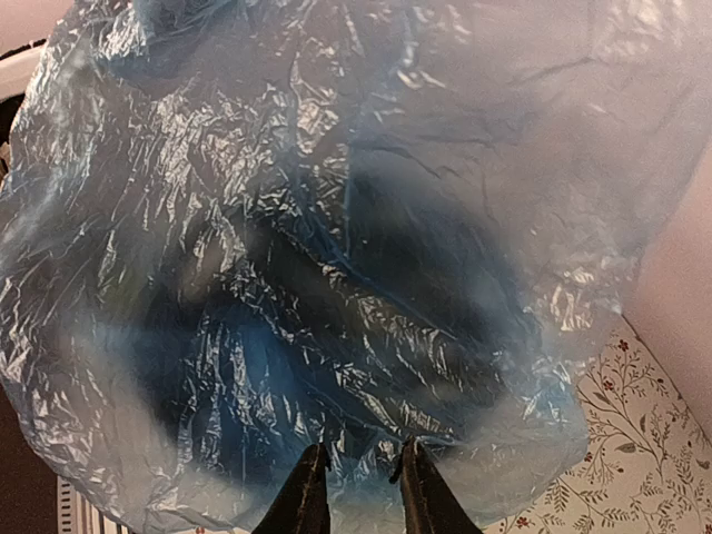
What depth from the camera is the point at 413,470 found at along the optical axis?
7.6 cm

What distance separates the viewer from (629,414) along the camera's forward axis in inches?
14.97

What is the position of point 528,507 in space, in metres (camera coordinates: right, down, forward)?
(0.189, 0.269, 0.332)

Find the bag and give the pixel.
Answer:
(334,221)

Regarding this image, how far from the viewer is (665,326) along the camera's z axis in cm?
40.1

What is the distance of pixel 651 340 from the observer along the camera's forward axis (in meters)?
0.432

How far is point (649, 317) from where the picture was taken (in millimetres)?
430

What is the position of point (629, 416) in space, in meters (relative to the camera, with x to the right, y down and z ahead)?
(0.352, 0.197, 0.378)

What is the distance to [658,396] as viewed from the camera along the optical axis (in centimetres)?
38.6

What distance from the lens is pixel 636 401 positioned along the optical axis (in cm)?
39.0

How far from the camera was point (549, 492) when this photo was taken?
339 millimetres
